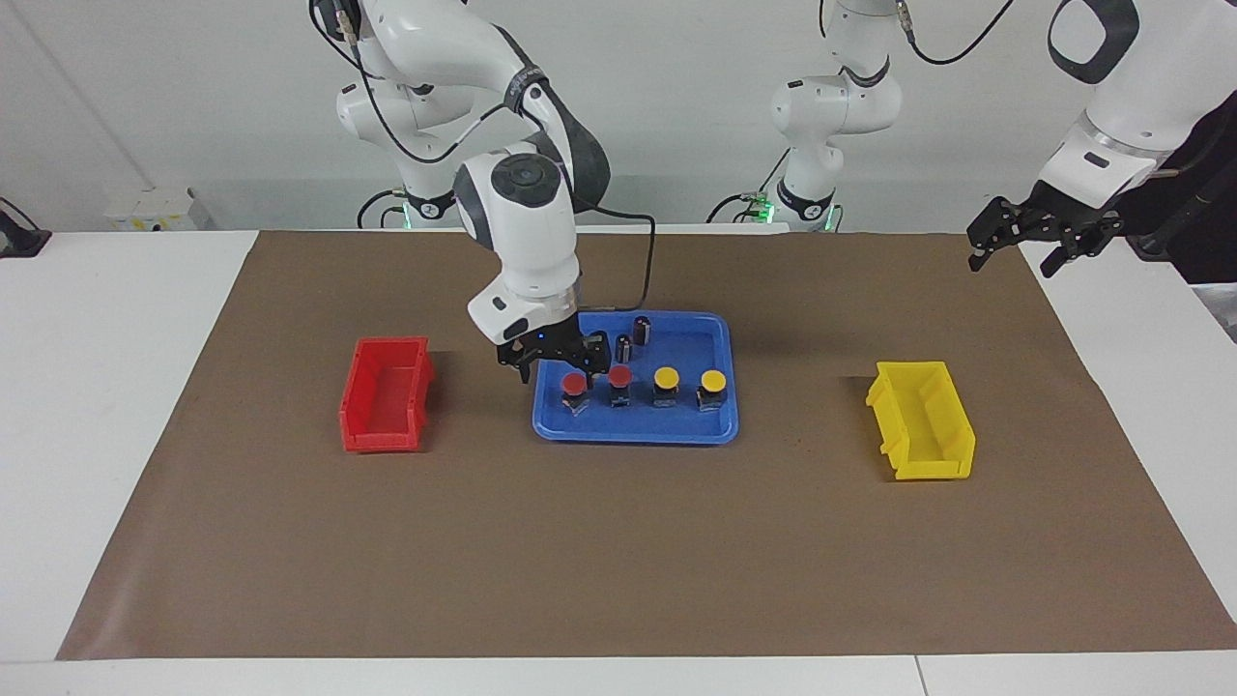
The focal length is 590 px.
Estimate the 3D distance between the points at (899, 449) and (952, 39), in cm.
125.7
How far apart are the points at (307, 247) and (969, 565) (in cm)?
130.0
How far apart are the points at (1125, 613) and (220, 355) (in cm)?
147.2
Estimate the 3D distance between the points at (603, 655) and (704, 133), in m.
1.47
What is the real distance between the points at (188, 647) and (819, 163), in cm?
131.3
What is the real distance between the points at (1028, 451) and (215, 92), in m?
2.06
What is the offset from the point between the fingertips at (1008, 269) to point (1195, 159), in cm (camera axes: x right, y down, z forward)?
9.9, -9.3, -14.4
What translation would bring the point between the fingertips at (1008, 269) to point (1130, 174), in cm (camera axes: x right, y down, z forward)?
-1.6, -6.3, -19.8
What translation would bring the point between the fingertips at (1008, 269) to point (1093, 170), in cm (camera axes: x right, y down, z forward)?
-4.7, -6.7, -19.3
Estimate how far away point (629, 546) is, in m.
0.87
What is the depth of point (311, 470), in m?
0.93
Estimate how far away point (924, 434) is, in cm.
97.7
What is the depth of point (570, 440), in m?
0.96
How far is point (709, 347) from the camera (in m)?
1.07
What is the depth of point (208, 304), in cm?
111.1
